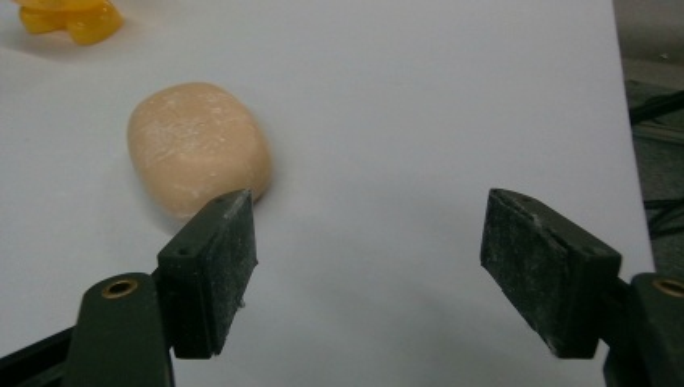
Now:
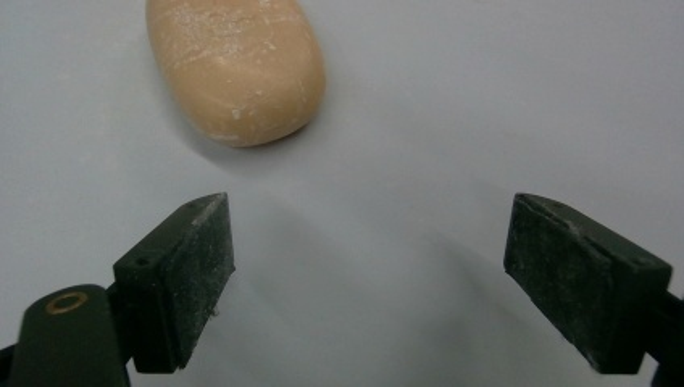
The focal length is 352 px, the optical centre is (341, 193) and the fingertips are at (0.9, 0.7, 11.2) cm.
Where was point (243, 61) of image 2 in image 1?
[199, 153]
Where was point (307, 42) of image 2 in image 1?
[251, 132]
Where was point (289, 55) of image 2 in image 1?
[236, 143]
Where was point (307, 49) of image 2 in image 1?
[252, 137]
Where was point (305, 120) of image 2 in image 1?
[256, 191]
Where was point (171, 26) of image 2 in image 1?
[144, 138]
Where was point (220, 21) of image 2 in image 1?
[181, 128]
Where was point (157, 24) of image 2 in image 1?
[134, 140]
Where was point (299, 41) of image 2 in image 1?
[244, 132]
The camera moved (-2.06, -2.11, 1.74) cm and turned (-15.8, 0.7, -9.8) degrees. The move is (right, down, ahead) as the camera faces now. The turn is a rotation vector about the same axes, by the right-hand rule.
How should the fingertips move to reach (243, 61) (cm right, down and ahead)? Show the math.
Match in image 1: (199, 153)
Lens distortion: small
With the camera's turn undone = (199, 153) rotated by (15.8, -0.7, 9.8) degrees = (200, 22)
Disparity in x = 200 - 243 = -43 px
Pixels from centre = 200 - 341 = -141 px
Depth = (focal length * move right - pixels from centre * move ahead) / disparity = (352 * (-2.06) - (-141) * 1.74) / (-43) = (-725.12 - (-245.34)) / (-43) = -479.78 / (-43) = 11.2 cm
Right of the camera = (x - centre x) * depth / focal length = (243 - 341) * 11.2 / 352 = -3.1 cm
Down from the camera = (y - centre y) * depth / focal length = (61 - 193) * 11.2 / 352 = -4.2 cm
From the fingertips = (right, down, depth) - fingertips = (-3.1, -4.2, 11.2) - (0.9, 0.7, 11.2) = (-4.0, -4.9, 0.0) cm
If I closed now, would that point be between the fingertips? no
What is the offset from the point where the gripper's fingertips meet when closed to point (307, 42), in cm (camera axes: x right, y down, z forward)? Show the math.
Match in image 1: (251, 132)
Lens distortion: small
With the camera's turn undone = (251, 132) rotated by (15.8, -0.7, 9.8) degrees = (259, 7)
Disparity in x = 259 - 307 = -48 px
Pixels from centre = 259 - 341 = -82 px
Depth = (focal length * move right - pixels from centre * move ahead) / disparity = (352 * (-2.06) - (-82) * 1.74) / (-48) = (-725.12 - (-142.68)) / (-48) = -582.44 / (-48) = 12.1 cm
Right of the camera = (x - centre x) * depth / focal length = (307 - 341) * 12.1 / 352 = -1.2 cm
Down from the camera = (y - centre y) * depth / focal length = (42 - 193) * 12.1 / 352 = -5.2 cm
From the fingertips = (right, down, depth) - fingertips = (-1.2, -5.2, 12.1) - (0.9, 0.7, 11.2) = (-2.1, -5.9, 0.9) cm
If I closed now, would that point be between the fingertips? no
